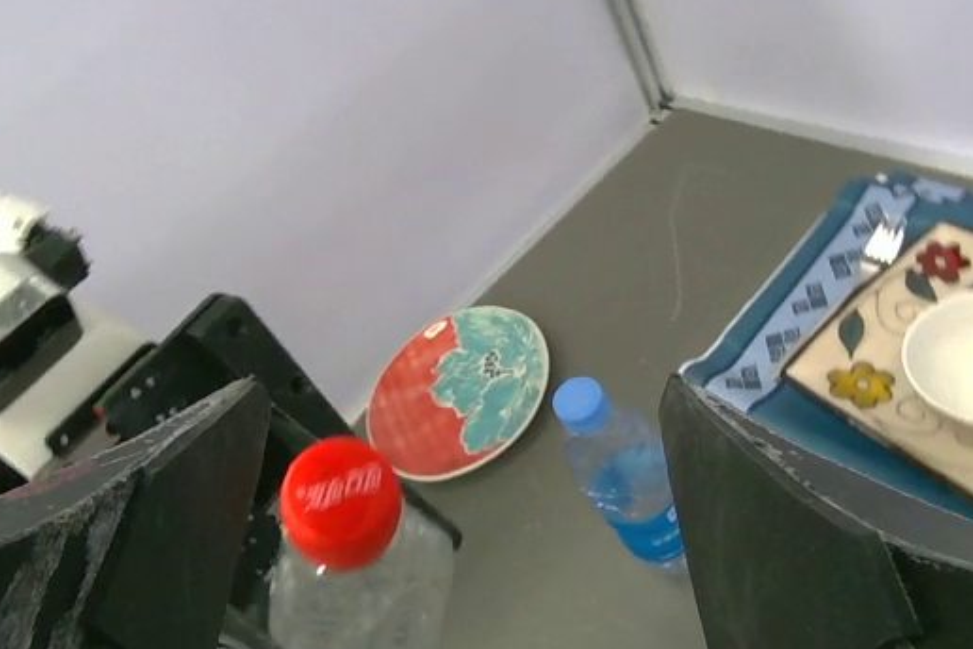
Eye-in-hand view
Which appears later when sweeping across the photo from right to left, the red cap at (x=342, y=495) or the blue-capped bottle at (x=615, y=448)? the red cap
If you stood facing the lens, would the red cap at (x=342, y=495) be on your right compared to the blue cap at (x=581, y=400)? yes
